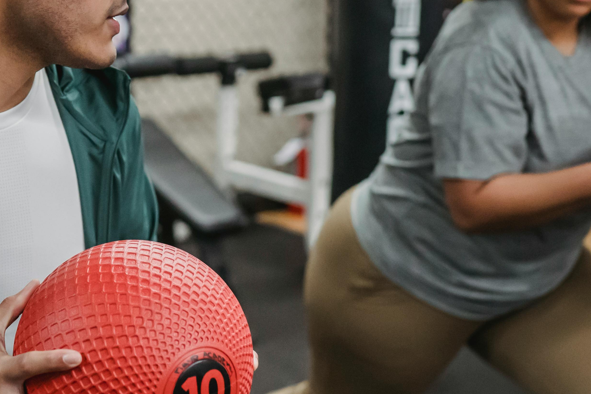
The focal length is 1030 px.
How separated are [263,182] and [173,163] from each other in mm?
747

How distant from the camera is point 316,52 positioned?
5.87 metres

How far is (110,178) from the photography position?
1.31m

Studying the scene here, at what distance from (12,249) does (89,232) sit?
0.38ft

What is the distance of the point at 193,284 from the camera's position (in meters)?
1.11

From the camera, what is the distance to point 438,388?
3.63 meters

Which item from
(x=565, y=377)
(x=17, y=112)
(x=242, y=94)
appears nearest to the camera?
(x=17, y=112)

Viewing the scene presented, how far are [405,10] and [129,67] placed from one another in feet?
4.48

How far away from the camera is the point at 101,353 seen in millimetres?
1011

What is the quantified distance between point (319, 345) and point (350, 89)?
50.2 inches

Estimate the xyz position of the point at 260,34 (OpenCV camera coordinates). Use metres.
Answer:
(-0.19, -0.89, 5.63)

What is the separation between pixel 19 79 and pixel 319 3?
4.74 m

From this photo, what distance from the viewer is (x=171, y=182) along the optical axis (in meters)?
3.99

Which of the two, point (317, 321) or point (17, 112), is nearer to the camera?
point (17, 112)

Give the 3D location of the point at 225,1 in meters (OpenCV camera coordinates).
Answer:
(-0.37, -1.04, 5.43)

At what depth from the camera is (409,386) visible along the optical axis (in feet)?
6.87

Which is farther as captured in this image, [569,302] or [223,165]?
[223,165]

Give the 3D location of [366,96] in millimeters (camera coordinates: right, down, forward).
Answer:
(212, -307, 3190)

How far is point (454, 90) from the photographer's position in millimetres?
1893

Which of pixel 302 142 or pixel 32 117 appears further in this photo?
pixel 302 142

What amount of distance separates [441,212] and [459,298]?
0.54 feet

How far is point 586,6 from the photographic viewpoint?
1.96 metres

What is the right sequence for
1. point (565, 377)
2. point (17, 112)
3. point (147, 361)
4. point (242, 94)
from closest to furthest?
point (147, 361)
point (17, 112)
point (565, 377)
point (242, 94)
